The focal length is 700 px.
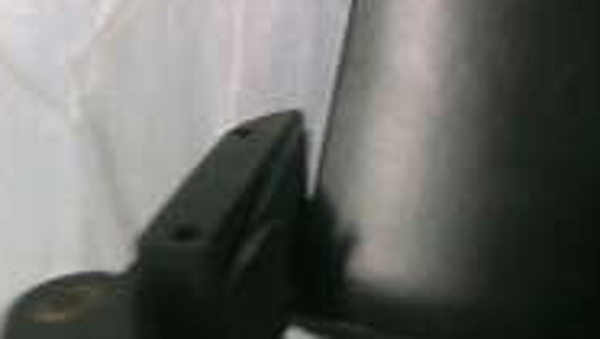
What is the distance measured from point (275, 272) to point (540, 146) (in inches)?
1.36

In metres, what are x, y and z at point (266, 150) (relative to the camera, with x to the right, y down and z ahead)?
(-0.004, -0.003, 0.091)

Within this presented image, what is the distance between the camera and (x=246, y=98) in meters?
0.164

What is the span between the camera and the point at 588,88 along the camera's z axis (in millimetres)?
80

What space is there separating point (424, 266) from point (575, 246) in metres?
0.018

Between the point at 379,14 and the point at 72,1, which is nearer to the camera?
the point at 379,14

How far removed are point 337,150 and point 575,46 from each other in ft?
0.107

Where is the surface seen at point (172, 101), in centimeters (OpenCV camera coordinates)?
(-2.8, -1.6, 16.7)

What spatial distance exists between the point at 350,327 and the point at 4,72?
124mm

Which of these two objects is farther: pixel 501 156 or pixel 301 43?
pixel 301 43

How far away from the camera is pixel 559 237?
0.257 feet

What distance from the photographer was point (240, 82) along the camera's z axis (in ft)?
0.540

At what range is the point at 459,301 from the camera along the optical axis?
0.080 meters

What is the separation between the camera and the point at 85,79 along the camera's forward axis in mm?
171

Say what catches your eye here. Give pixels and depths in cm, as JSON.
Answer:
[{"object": "box", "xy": [530, 53], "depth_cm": 8.2}]

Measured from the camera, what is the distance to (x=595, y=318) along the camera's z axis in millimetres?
76

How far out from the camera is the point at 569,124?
8.0 centimetres
